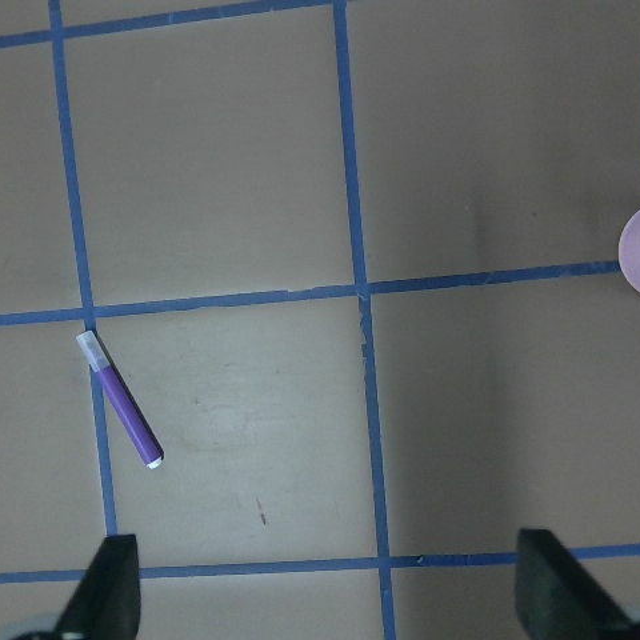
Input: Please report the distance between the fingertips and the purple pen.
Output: 404 millimetres
